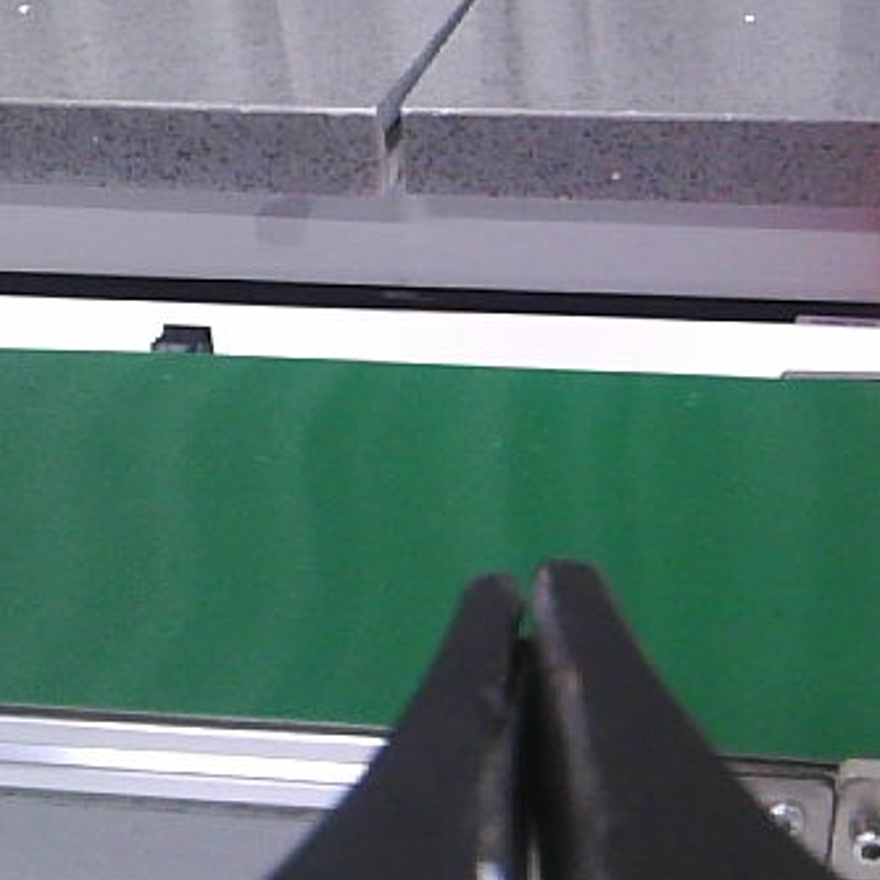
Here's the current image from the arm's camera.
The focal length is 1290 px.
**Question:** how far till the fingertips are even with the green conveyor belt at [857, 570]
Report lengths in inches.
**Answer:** 6.5in

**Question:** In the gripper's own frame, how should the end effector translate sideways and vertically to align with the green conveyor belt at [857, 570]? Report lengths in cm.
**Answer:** Right by 7.4cm / down by 9.0cm

